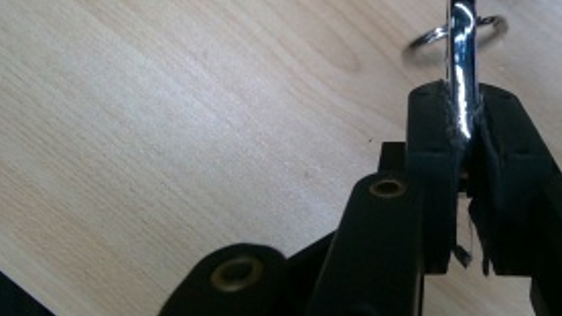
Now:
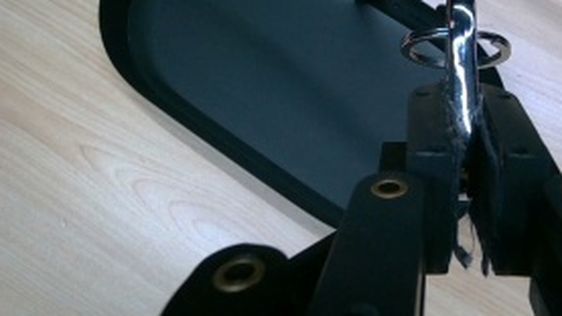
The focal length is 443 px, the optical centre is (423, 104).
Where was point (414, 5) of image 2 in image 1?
out of view
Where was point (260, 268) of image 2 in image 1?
on the gripper
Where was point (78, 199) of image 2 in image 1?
out of view
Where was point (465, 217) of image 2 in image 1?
moved
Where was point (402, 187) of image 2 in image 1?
on the gripper
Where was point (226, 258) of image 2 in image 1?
on the gripper
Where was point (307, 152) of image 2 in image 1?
out of view
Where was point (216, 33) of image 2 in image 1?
out of view
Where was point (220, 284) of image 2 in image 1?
on the gripper
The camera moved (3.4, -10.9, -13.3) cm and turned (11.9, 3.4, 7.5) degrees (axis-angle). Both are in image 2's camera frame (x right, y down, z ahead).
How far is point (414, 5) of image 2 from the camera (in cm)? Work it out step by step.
Match in image 1: out of view, so can't triangulate
Depth: about 31.2 cm
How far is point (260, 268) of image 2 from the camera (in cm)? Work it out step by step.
Match in image 1: it moves with the camera, so can't triangulate
Depth: about 5.9 cm
